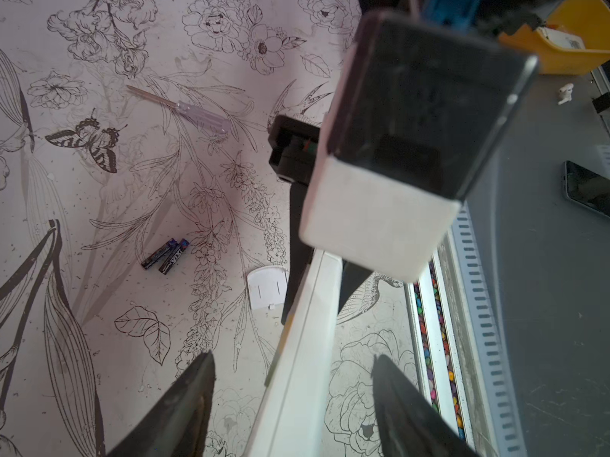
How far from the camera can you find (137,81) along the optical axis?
13.50 inches

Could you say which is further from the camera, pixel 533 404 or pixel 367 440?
pixel 533 404

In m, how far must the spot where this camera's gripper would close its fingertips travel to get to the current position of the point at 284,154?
0.092

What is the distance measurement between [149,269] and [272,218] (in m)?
0.153

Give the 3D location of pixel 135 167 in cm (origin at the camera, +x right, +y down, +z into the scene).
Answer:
(-21.3, -7.2, 31.1)

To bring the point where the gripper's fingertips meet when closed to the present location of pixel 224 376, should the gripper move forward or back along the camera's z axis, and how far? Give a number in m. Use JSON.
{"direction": "forward", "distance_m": 0.181}

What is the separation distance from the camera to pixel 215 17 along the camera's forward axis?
0.406 m

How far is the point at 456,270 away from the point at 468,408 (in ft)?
0.526

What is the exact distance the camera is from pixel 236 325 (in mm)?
292

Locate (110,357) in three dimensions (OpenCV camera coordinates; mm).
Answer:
(-199, 123, 255)

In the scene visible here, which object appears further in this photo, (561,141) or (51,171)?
(561,141)

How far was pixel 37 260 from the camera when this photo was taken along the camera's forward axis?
260 millimetres

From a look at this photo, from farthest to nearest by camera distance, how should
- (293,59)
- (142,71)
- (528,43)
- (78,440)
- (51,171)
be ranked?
1. (528,43)
2. (293,59)
3. (142,71)
4. (51,171)
5. (78,440)

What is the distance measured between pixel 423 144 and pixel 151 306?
312mm

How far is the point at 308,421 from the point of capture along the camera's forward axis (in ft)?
0.209

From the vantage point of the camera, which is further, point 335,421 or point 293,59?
point 293,59

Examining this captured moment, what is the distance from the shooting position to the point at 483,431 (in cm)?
32.6

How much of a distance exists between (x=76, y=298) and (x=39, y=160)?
0.164 m

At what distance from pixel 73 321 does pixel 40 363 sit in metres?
0.041

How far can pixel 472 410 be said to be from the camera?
330mm

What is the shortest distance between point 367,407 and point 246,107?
0.400 meters

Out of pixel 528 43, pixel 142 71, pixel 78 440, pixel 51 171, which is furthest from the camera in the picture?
pixel 528 43

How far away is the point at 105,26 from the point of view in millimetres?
354

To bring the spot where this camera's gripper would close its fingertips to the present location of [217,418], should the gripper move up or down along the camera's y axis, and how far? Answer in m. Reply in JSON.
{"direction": "down", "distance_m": 0.134}

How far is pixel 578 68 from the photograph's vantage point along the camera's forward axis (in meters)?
0.536

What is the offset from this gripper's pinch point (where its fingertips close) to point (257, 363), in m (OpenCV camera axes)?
(-0.048, 0.092, 0.192)

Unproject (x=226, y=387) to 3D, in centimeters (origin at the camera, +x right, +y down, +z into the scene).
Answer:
(-8.4, 15.9, 27.4)
